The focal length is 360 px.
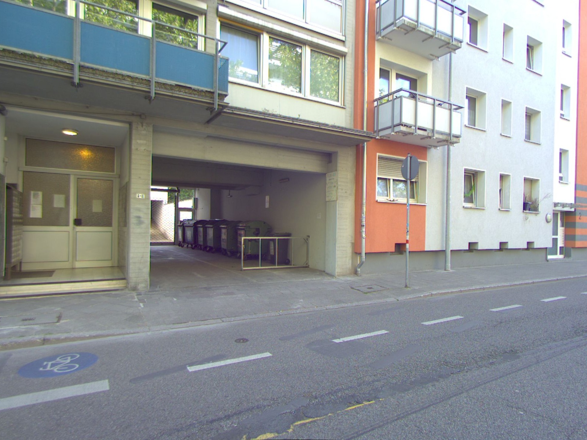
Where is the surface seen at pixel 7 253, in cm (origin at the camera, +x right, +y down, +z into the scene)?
(-565, 64, 718)

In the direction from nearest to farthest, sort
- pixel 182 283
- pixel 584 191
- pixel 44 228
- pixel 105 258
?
pixel 182 283, pixel 44 228, pixel 105 258, pixel 584 191

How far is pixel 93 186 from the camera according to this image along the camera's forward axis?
30.5 feet

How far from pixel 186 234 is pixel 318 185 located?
32.4 feet

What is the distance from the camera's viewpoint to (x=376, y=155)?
10961mm

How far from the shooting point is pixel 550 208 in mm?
16486

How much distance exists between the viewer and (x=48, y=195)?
29.0 feet

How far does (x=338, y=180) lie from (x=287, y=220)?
126 inches

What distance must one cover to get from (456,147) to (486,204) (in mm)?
2585

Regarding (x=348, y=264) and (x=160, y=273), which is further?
(x=348, y=264)

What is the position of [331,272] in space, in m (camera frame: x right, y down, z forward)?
(1.05, 1.43, 10.06)

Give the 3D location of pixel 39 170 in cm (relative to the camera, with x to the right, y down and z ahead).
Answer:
(-610, -115, 873)

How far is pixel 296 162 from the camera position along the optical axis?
10069 mm

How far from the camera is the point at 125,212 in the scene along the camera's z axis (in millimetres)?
7571

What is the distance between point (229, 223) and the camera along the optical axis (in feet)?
47.6

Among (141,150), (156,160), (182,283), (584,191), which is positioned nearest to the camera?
(141,150)

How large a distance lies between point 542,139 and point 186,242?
17176 mm

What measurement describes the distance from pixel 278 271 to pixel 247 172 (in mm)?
5528

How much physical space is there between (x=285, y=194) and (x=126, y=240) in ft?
20.8

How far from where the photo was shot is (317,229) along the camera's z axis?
1109 cm

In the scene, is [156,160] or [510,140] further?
[510,140]

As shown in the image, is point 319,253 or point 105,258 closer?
point 105,258

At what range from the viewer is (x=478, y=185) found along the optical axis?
1325 cm
